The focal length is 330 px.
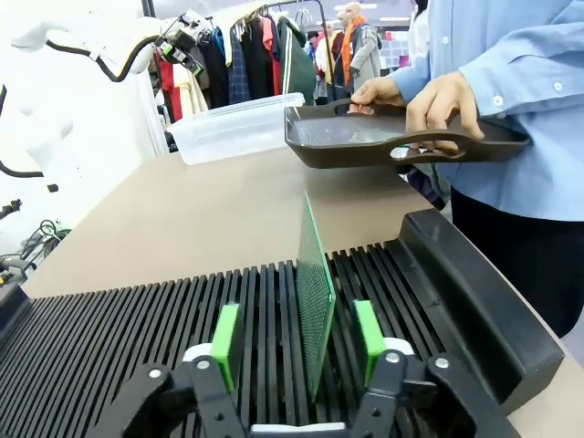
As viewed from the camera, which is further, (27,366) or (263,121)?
(263,121)

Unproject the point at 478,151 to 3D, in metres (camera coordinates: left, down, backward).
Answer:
(-0.211, -0.084, -0.327)

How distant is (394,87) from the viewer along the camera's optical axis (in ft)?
1.962

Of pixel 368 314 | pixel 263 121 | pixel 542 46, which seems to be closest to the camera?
pixel 368 314

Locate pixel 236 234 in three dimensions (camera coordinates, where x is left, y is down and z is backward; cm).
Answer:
(6.6, 1.0, -38.9)

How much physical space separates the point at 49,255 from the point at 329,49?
3544 millimetres

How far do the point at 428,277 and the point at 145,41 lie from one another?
0.860 metres

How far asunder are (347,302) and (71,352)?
0.229 metres

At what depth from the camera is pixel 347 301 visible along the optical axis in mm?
238

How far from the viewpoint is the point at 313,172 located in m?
0.558

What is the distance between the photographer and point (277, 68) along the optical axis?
1707 mm

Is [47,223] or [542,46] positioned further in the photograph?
[47,223]

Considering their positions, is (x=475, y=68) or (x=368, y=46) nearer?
(x=475, y=68)

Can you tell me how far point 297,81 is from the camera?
1.702 m

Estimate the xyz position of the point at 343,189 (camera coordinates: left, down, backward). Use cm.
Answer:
(-7.2, -5.2, -46.1)

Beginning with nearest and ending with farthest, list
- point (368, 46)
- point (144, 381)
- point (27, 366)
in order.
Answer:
point (144, 381) → point (27, 366) → point (368, 46)

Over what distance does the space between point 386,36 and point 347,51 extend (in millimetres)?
4534

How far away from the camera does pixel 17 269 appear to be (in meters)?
0.673

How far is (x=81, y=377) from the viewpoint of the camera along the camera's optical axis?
189mm

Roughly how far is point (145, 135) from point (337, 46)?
92.86 inches

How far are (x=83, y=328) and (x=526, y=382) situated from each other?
326 mm

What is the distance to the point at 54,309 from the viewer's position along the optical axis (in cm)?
27.3

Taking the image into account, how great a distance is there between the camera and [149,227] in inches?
18.33
